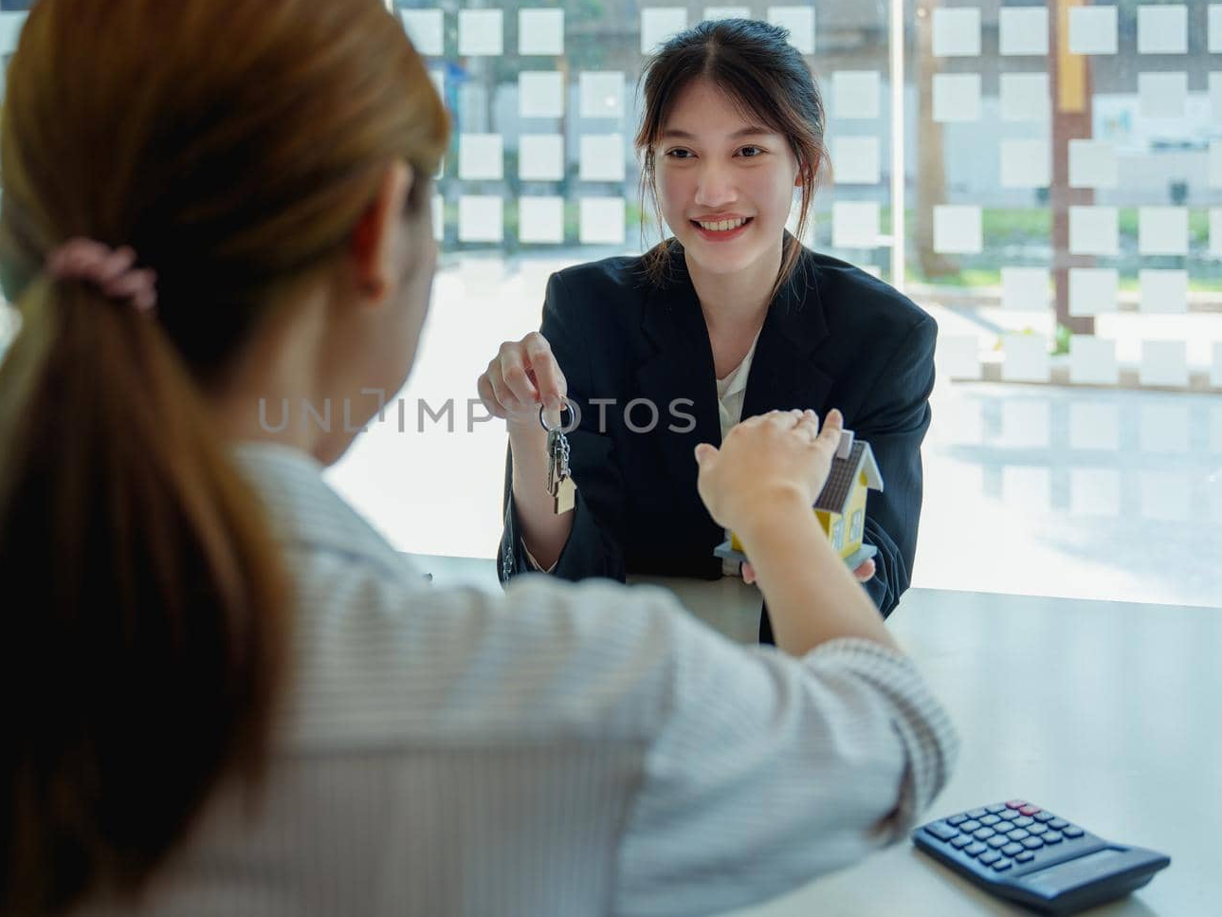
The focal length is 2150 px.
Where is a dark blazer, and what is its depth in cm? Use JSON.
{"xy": [678, 380], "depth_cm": 203.5}
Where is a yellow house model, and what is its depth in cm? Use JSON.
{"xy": [837, 504], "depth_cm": 146.5}
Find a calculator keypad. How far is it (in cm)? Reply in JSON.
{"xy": [1004, 834], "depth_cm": 136.1}
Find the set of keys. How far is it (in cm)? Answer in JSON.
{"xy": [557, 464], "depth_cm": 184.2}
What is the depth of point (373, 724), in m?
0.98
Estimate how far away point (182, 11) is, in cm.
100.9
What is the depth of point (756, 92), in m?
2.01
